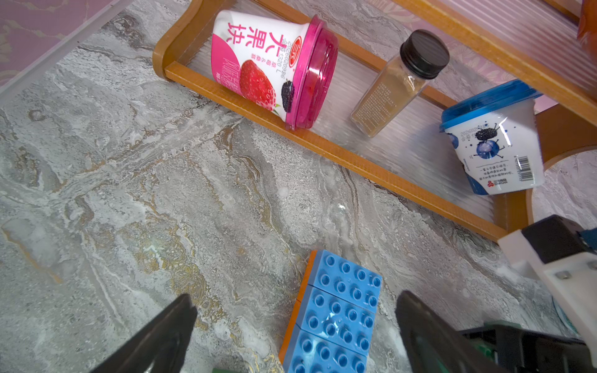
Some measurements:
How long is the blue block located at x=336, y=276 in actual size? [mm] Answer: 66 millimetres
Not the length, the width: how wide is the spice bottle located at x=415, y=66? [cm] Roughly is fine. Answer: 4 centimetres
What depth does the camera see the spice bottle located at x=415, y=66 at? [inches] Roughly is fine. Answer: 7 inches
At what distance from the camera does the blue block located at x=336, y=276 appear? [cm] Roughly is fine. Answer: 19 centimetres
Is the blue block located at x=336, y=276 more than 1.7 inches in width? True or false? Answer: False
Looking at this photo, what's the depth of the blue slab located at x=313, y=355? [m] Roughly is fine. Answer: 0.17 metres
